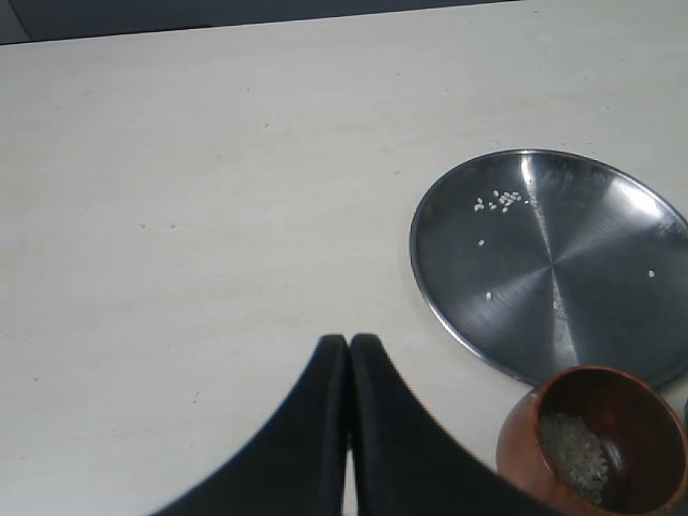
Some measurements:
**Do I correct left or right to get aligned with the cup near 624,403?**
Right.

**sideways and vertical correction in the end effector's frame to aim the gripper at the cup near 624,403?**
Right: 13.5 centimeters; down: 9.6 centimeters.

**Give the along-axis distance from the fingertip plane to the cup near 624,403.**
11.3 centimeters.

